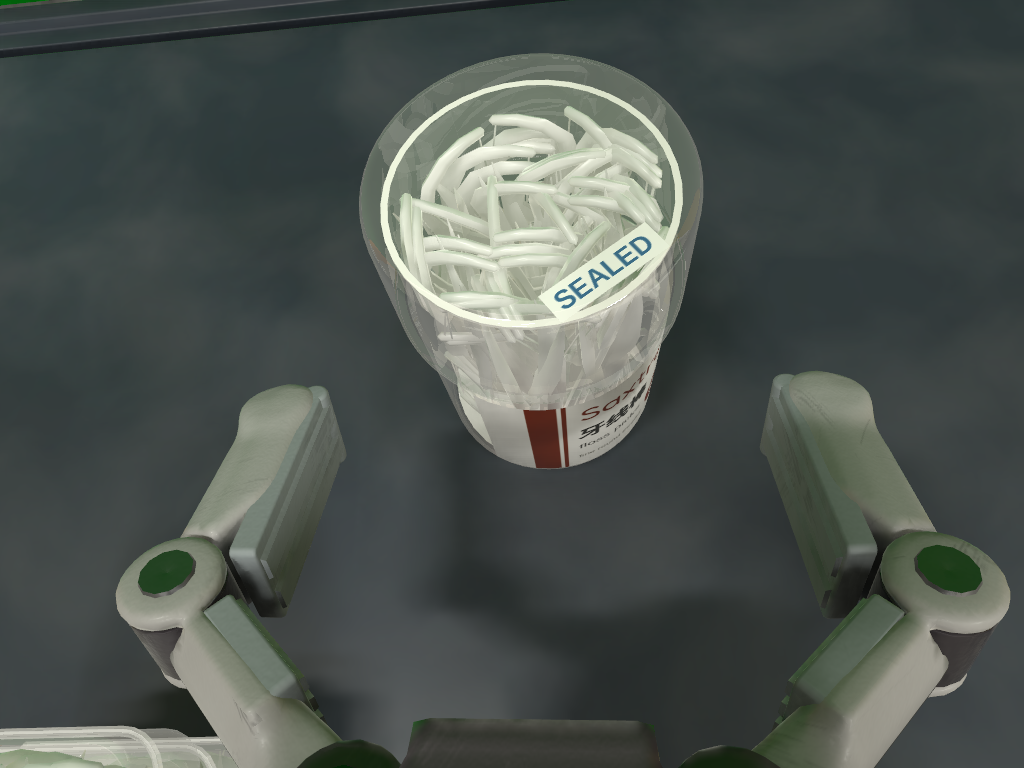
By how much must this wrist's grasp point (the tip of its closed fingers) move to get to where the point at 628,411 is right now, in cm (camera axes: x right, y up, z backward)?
(2.1, -0.2, -4.4)

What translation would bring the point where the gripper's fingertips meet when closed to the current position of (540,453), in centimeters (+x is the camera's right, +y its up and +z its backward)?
(0.1, -1.2, -4.8)

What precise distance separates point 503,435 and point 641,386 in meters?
0.03

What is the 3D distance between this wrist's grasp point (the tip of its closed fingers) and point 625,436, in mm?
69

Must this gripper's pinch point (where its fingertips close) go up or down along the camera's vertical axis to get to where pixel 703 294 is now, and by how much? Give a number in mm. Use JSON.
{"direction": "up", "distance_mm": 29}

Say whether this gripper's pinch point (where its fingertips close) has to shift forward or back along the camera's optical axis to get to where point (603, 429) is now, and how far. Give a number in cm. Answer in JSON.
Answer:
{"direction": "forward", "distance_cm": 4.2}

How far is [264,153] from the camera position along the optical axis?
9.18 inches

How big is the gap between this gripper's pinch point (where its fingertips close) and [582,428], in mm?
37

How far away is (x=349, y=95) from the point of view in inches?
9.44

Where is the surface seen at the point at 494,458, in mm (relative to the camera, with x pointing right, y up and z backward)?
(-4, -19, -185)

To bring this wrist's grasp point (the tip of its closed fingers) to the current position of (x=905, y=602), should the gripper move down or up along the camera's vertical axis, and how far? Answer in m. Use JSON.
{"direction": "down", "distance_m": 0.020}

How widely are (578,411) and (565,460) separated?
0.03 metres

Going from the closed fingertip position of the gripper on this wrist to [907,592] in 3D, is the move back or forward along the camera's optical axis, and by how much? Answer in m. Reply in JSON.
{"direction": "back", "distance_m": 0.040}

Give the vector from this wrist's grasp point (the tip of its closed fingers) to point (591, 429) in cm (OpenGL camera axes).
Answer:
(1.2, -0.5, -3.8)

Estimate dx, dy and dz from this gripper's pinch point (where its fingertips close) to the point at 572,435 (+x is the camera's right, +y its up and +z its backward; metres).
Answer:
(0.007, -0.007, -0.038)

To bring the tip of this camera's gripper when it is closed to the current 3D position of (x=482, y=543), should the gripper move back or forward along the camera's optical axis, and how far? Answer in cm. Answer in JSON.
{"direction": "forward", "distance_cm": 5.7}

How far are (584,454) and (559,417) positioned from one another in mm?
30

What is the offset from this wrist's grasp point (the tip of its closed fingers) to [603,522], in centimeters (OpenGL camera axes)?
(1.6, -2.9, -5.6)

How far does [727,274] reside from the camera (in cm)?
20.0

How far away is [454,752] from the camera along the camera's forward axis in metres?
0.06
